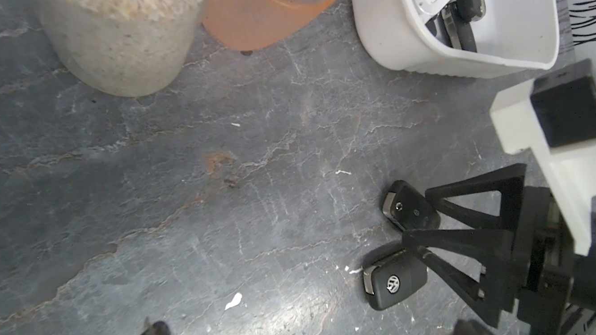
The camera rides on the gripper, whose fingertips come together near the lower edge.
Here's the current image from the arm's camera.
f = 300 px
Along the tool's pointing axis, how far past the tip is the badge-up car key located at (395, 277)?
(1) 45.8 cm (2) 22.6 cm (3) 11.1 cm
3
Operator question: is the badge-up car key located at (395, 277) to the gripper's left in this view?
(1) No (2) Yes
1
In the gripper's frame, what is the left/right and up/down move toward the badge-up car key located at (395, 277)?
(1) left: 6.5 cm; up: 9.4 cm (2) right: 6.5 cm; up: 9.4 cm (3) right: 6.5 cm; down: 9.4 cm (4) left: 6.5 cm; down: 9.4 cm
3
